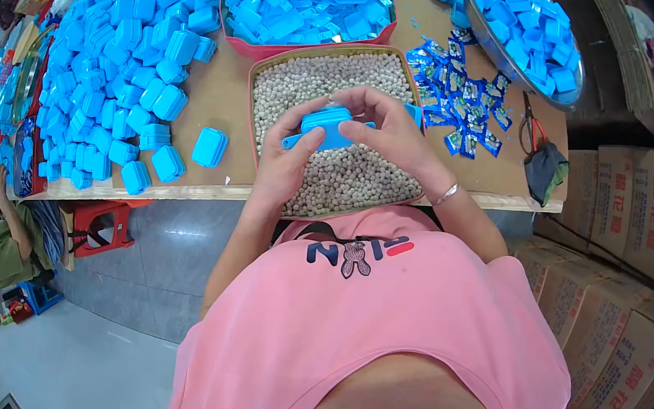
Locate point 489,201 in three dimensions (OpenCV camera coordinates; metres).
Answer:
(0.315, -0.008, 0.425)

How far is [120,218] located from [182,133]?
3.431ft

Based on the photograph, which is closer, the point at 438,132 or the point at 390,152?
the point at 390,152

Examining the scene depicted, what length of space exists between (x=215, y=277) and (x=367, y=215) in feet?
0.776

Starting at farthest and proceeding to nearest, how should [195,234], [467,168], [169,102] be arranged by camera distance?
[195,234]
[467,168]
[169,102]

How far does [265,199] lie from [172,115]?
27.1cm

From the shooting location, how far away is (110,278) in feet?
4.008

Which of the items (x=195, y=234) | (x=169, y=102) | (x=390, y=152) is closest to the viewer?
(x=390, y=152)

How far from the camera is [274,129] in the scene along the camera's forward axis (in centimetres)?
28.3

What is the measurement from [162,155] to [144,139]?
4.7 centimetres

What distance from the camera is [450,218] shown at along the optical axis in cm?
31.4

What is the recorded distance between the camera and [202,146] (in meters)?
0.368

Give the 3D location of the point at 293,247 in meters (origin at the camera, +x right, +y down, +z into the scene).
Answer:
(-0.034, 0.045, 0.262)

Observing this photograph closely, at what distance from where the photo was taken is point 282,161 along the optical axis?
10.99 inches

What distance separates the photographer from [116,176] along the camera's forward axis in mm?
410

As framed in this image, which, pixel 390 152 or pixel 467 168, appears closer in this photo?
pixel 390 152

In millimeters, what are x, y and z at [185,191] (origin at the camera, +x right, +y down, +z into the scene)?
(-267, -27, 431)

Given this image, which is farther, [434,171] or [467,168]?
[467,168]

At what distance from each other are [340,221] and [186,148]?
0.307m

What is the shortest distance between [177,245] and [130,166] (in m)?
0.993

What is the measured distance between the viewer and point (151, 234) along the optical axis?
1.192 metres

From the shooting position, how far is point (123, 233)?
3.450 feet

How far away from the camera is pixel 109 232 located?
1.199 meters
